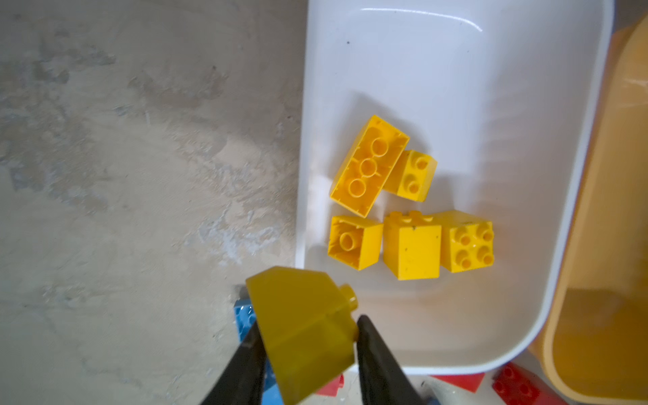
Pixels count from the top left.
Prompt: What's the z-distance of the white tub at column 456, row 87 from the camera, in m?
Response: I'd say 0.180 m.

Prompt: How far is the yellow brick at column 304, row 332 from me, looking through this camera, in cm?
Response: I'd estimate 7.9 cm.

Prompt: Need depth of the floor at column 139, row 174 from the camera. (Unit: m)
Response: Approximately 0.181 m.

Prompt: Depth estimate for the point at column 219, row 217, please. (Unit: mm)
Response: Its depth is about 189 mm.

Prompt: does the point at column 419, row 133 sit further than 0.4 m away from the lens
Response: no

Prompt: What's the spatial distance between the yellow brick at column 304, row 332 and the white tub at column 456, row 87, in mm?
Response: It comes to 199 mm.

